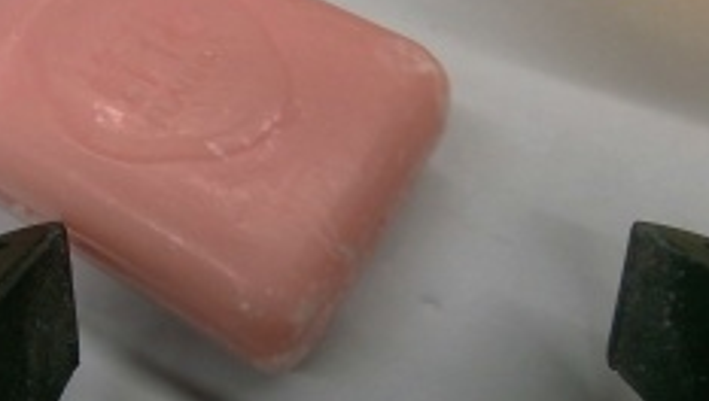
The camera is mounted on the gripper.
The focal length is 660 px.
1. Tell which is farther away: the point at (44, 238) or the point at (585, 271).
The point at (585, 271)
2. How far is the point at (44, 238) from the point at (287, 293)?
1.3 in
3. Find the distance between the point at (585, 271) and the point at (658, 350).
1.2 in
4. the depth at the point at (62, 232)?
3.3 in
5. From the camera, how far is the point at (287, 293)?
3.5 in
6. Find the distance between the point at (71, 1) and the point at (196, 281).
2.1 in
